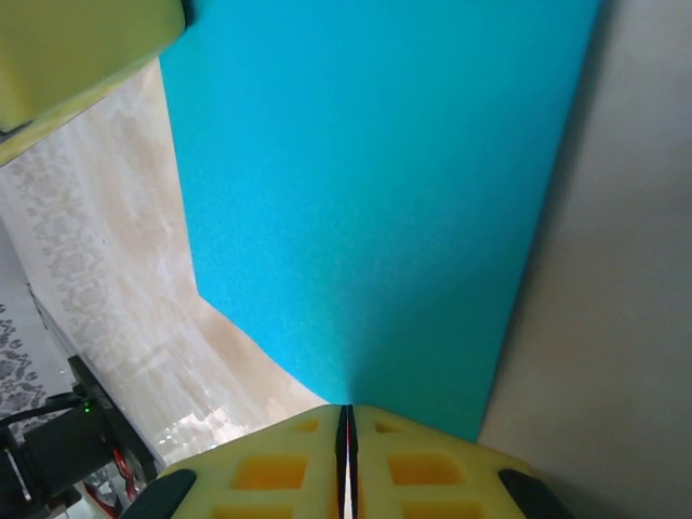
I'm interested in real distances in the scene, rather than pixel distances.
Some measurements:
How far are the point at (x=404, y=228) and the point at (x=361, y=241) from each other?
1.0 cm

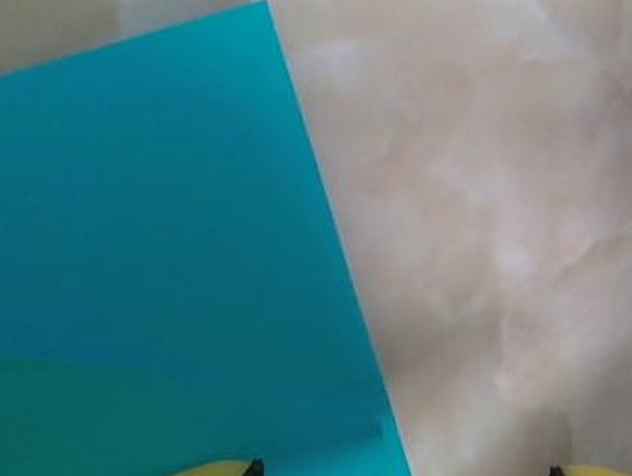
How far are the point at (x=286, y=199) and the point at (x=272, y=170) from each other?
0.4 cm

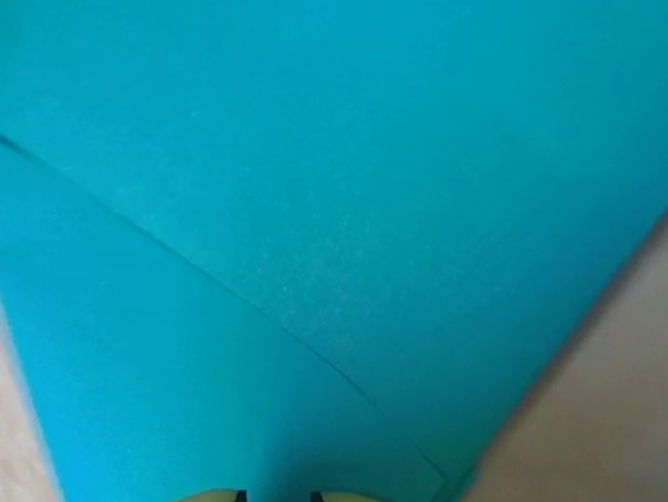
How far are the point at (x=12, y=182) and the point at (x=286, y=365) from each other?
6.2 cm

